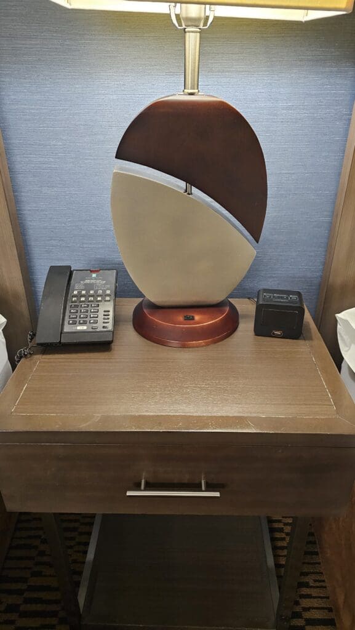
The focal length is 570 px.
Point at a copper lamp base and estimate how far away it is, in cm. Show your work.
Location: (184, 323)
Edge pixels: (133, 323), (237, 323)
Span in the image = 237 − 133 = 104 px
True span ≈ 21.0 cm
Distance = focal length × true span ÷ span in the image = 570 × 21.0 ÷ 104 = 115.1 cm
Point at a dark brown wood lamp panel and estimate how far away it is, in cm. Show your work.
Location: (203, 152)
Edge pixels: (143, 111), (266, 195)
Span in the image = √((266 − 143)² + (195 − 111)²) = 149 px
True span ≈ 26.4 cm
Distance = focal length × true span ÷ span in the image = 570 × 26.4 ÷ 149 = 101.0 cm
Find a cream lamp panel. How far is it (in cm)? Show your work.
Location: (175, 242)
Edge pixels: (111, 189), (232, 289)
Span in the image = √((232 − 111)² + (289 − 189)²) = 157 px
True span ≈ 30.0 cm
Distance = focal length × true span ÷ span in the image = 570 × 30.0 ÷ 157 = 108.9 cm
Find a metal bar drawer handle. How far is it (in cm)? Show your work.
Location: (173, 492)
Edge pixels: (127, 492), (220, 493)
Span in the image = √((220 − 127)² + (493 − 492)²) = 93 px
True span ≈ 15.9 cm
Distance = focal length × true span ÷ span in the image = 570 × 15.9 ÷ 93 = 97.5 cm
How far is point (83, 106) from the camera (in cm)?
116.7
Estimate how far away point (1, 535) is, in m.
1.395
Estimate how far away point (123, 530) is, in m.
1.458
